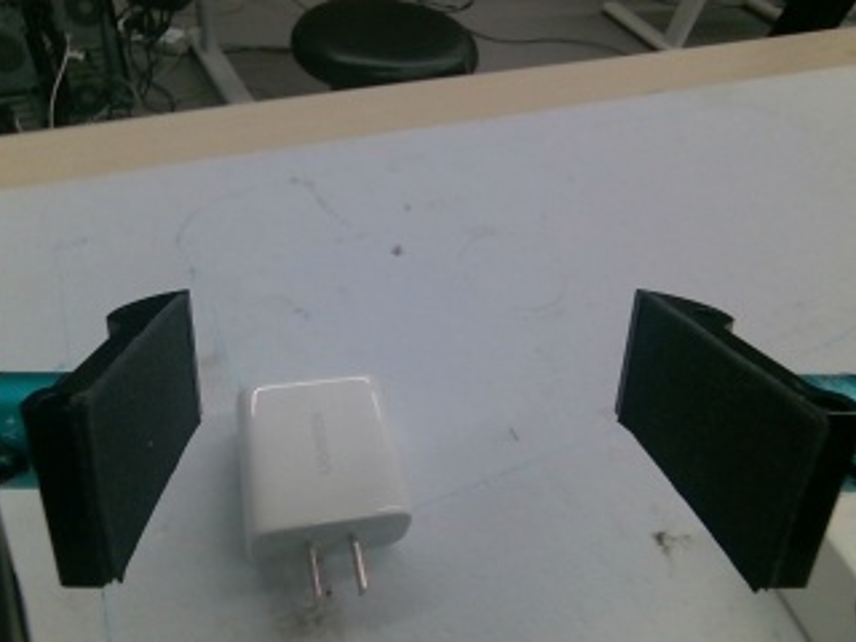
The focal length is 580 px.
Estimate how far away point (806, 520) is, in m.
0.07
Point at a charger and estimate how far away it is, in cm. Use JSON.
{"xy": [322, 474], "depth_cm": 16.6}
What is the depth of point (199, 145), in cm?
32.6
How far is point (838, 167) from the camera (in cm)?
36.0
